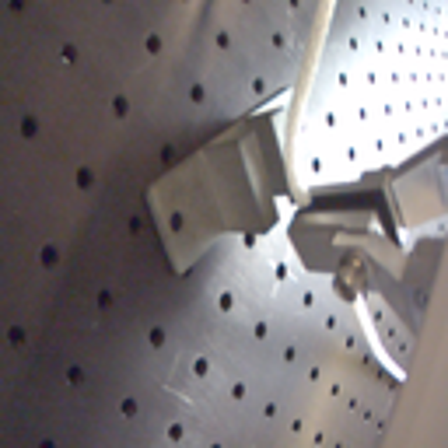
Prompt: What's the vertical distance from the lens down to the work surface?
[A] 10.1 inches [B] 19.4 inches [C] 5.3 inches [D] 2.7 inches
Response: C

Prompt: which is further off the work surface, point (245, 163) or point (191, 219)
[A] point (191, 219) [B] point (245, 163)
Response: B

